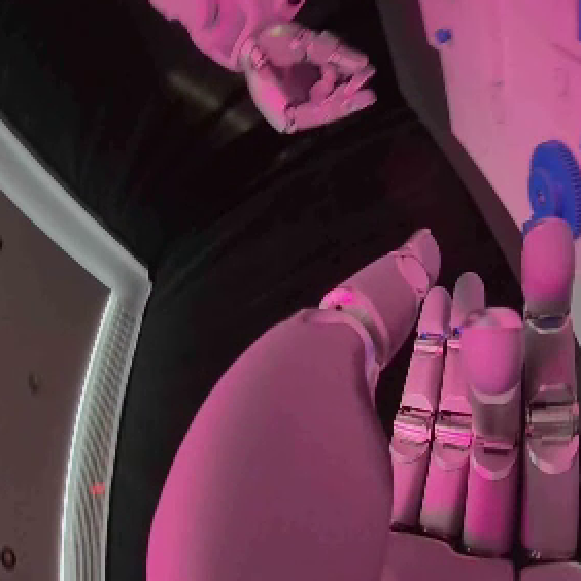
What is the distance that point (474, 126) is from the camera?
29.4 cm

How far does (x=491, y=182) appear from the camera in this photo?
0.29m

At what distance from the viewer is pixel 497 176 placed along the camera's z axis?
0.27 m

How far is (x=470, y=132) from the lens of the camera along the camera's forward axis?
31.6cm

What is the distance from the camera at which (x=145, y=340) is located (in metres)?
1.51

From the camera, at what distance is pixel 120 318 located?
5.663 feet

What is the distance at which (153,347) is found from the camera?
1.40 m

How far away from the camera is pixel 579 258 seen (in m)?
0.14

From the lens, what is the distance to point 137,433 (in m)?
1.18

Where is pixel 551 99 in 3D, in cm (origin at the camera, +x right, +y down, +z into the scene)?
(16.9, -12.4, 12.7)
